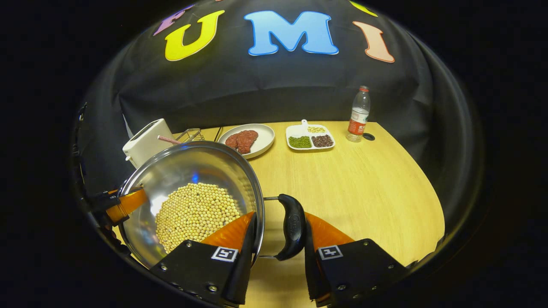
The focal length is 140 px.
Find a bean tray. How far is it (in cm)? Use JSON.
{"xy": [310, 137], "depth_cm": 45.1}
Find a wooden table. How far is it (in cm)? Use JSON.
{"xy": [355, 192], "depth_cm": 27.7}
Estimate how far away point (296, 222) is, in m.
0.10
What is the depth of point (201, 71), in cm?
40.5
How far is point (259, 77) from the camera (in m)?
0.44
